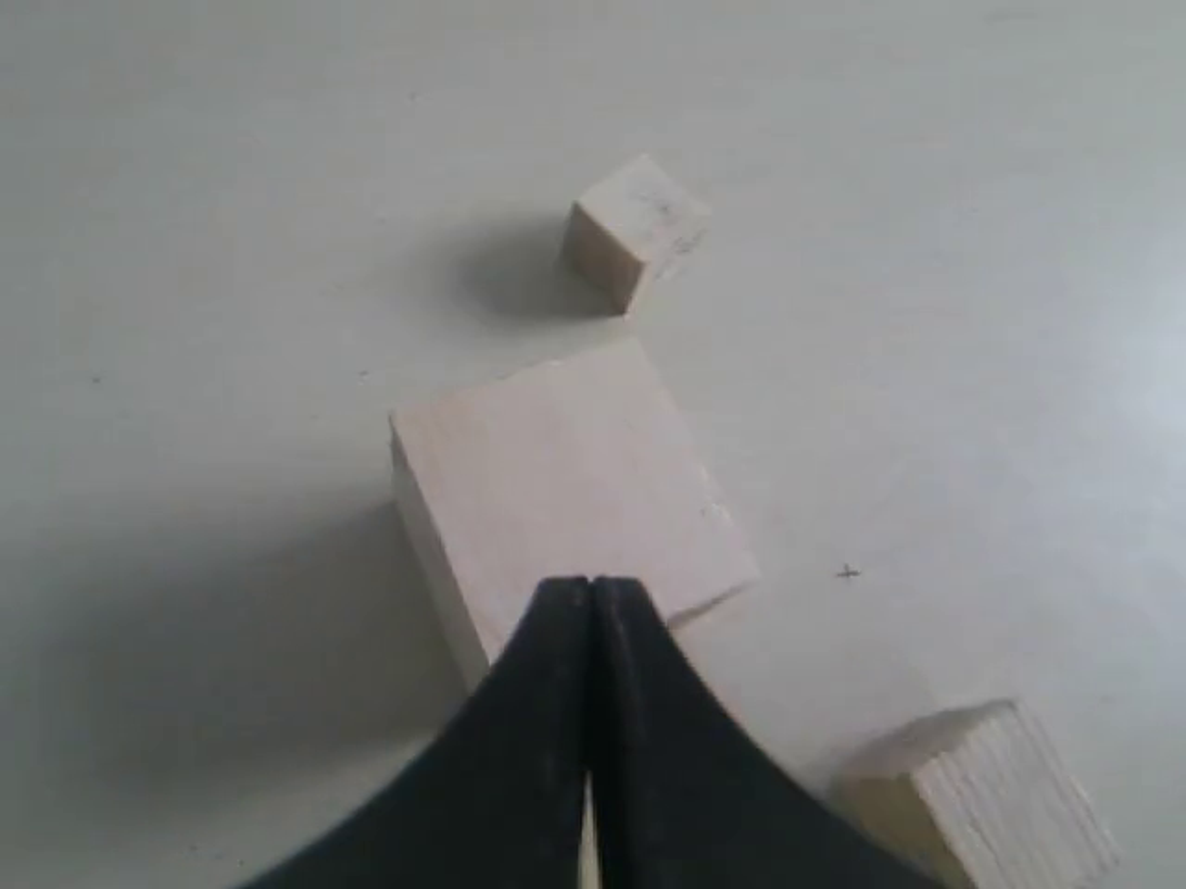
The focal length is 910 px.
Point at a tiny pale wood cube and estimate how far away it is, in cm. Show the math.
Location: (636, 223)
Opposite edges: (587, 277), (675, 182)
Size in pixels = sqrt((675 - 587)**2 + (277 - 182)**2) = 129 px
Physical size ~ 5.1 cm
Depth = focal length * physical size / size in pixels = 910 * 5.1 / 129 = 36.0 cm
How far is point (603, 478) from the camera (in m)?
0.256
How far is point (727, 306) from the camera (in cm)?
38.8
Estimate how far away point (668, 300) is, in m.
0.383
